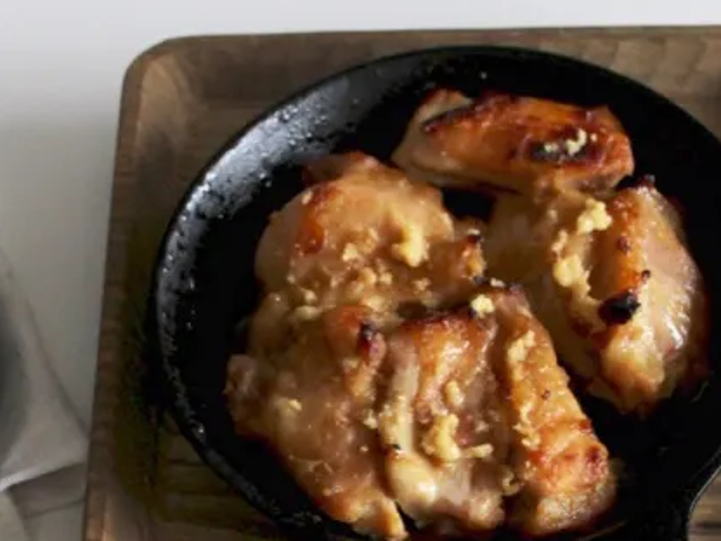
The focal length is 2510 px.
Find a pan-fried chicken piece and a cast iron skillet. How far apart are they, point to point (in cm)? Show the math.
Pan-fried chicken piece: at (408, 370), depth ≈ 65.5 cm
Cast iron skillet: at (649, 449), depth ≈ 67.7 cm
Difference in the image plane ≈ 6.8 cm
Depth difference = 67.7 - 65.5 = 2.2 cm
Straight-line distance = √(difference in the image plane² + depth difference²) = √(6.8² + 2.2²) = 7.1 cm
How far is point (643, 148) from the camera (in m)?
0.71
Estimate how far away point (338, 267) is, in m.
0.68
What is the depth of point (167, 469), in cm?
70.3
